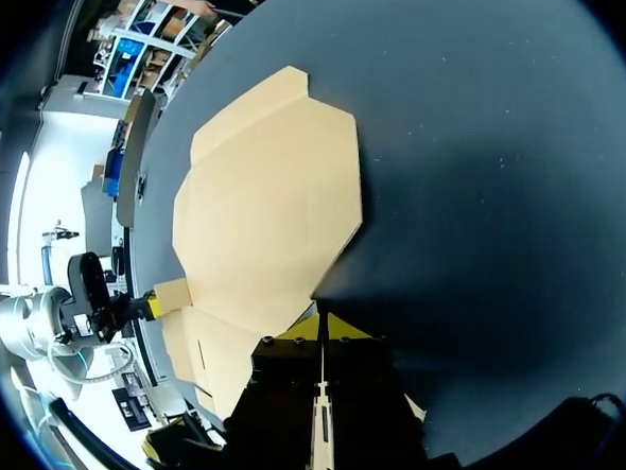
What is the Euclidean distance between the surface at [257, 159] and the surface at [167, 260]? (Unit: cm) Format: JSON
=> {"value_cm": 25.4}
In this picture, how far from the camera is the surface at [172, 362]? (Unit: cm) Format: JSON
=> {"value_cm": 25.3}
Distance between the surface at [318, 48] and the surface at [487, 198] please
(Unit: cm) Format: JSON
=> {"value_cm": 16.9}
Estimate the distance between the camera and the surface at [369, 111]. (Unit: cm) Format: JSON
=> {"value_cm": 11.3}
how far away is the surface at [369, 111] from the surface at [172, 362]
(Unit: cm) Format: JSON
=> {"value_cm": 39.2}
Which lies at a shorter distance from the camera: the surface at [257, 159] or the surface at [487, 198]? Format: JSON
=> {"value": "surface at [487, 198]"}
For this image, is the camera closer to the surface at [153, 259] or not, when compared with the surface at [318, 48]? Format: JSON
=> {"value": false}
